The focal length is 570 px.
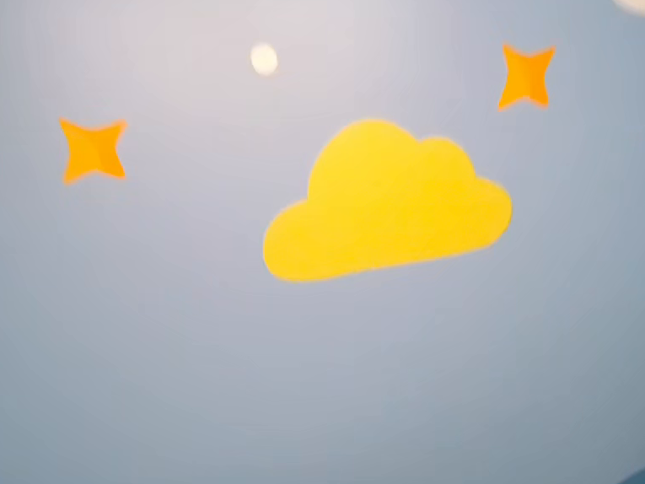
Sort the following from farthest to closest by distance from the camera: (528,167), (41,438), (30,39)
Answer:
1. (528,167)
2. (41,438)
3. (30,39)

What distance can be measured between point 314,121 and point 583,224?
29.6 centimetres

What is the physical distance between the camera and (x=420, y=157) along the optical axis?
0.51 metres

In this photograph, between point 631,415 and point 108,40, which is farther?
point 631,415

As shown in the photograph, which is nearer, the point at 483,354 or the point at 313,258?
the point at 313,258

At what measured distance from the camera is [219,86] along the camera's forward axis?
0.47 metres

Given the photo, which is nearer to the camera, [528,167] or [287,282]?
[287,282]

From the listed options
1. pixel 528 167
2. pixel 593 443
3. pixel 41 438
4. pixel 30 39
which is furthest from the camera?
pixel 593 443

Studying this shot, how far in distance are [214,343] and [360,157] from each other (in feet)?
0.65

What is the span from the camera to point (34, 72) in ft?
1.43

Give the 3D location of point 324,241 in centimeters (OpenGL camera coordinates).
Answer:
(0.3, -0.3, -50.4)

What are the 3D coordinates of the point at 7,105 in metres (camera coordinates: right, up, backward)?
(-0.224, 0.089, -0.435)

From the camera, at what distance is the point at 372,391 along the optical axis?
0.54m

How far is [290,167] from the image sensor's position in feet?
1.60

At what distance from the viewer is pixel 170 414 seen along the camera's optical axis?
495 mm

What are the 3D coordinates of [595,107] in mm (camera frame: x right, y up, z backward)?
(273, 122, -549)

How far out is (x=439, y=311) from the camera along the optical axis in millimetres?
541

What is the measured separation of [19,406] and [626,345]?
23.44 inches

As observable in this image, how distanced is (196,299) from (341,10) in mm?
255

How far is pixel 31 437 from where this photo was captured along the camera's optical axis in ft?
1.55

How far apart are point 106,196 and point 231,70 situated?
0.13 m

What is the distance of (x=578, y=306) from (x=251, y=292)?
34.5cm

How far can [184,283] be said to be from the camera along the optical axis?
0.48 m
